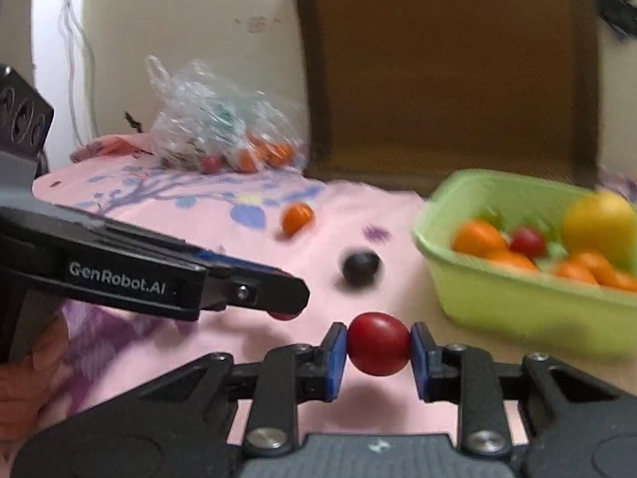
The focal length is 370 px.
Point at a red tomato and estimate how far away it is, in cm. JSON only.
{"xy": [378, 341], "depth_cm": 12.7}
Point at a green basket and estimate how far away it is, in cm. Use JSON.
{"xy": [541, 309], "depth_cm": 16.9}
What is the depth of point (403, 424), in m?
0.149
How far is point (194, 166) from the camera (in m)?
0.484
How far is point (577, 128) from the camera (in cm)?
37.3
